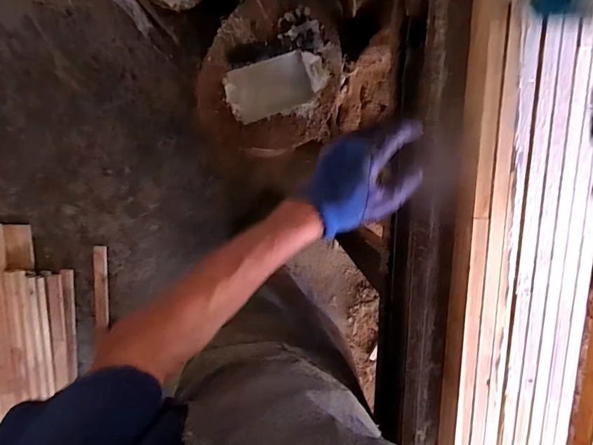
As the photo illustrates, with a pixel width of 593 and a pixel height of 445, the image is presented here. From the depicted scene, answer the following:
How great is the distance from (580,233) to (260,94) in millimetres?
634

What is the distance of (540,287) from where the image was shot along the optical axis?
464 millimetres

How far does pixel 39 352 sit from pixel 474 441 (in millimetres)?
1418

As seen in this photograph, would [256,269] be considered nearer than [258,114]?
Yes

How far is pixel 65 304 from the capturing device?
1.36 m

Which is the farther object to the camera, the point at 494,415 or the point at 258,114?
the point at 258,114

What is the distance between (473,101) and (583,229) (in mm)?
194

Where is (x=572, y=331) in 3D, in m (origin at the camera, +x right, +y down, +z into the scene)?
(0.331, 0.131, 0.477)

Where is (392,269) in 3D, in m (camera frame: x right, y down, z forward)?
(0.157, 0.078, 0.651)

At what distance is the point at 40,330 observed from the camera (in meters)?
1.34

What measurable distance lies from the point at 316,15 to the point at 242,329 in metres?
0.65

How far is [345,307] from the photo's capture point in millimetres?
1448

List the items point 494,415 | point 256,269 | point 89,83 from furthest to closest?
point 89,83, point 494,415, point 256,269

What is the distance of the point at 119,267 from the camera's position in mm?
1377

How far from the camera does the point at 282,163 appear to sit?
132.4 cm

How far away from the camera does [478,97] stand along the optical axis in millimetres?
433

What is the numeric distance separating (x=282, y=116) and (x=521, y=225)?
1.861 feet

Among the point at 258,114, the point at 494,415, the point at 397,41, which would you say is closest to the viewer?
the point at 494,415

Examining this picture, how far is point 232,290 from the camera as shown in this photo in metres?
0.41

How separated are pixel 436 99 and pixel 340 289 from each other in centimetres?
104.3

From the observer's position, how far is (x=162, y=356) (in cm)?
38.2

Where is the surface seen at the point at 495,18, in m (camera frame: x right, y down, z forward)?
(0.203, -0.209, 0.407)

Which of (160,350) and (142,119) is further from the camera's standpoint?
(142,119)
